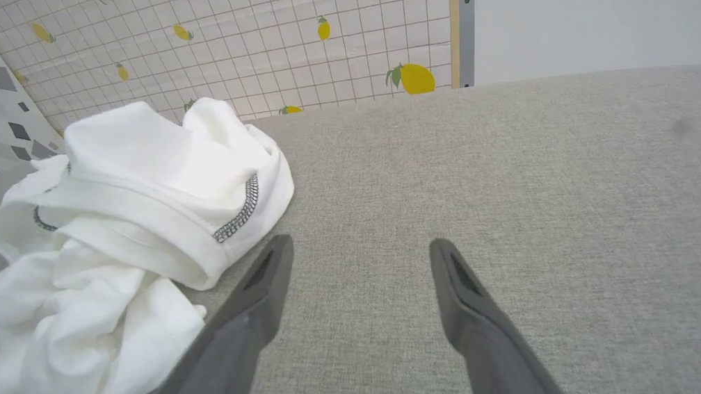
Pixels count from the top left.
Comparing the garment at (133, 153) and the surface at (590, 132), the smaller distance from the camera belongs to the garment at (133, 153).
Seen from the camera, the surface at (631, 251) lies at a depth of 167 millimeters.
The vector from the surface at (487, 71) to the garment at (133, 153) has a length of 1003 millimeters.
